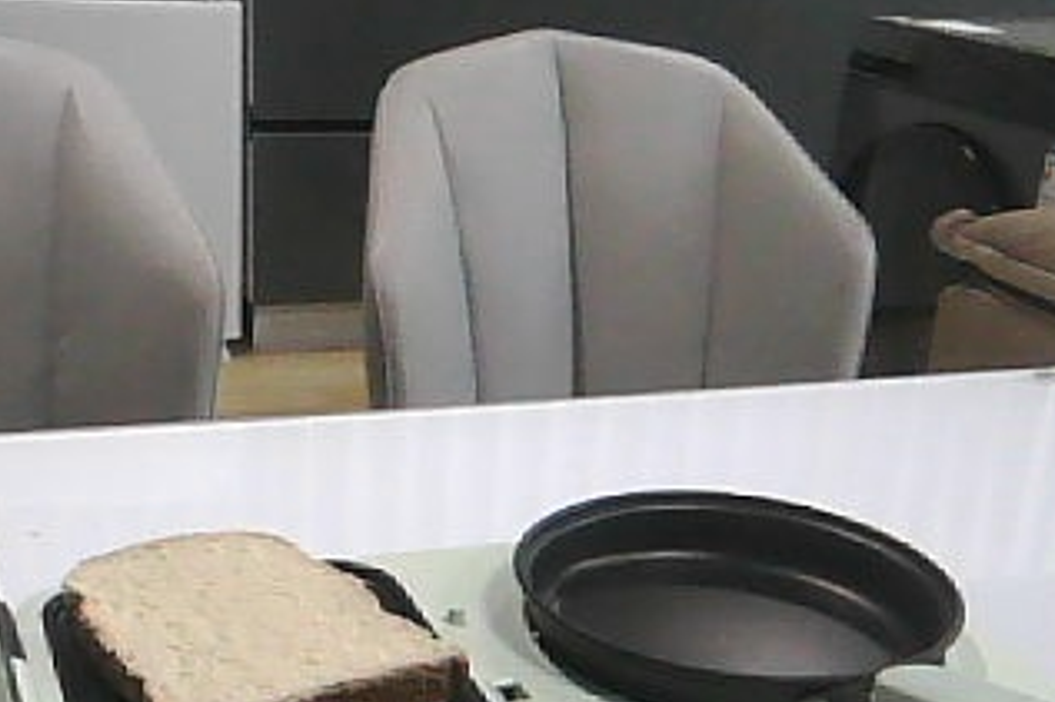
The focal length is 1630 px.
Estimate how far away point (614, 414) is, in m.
1.01
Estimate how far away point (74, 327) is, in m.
1.31
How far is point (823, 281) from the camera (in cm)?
143.4
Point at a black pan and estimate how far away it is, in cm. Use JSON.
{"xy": [743, 607], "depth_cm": 64.3}
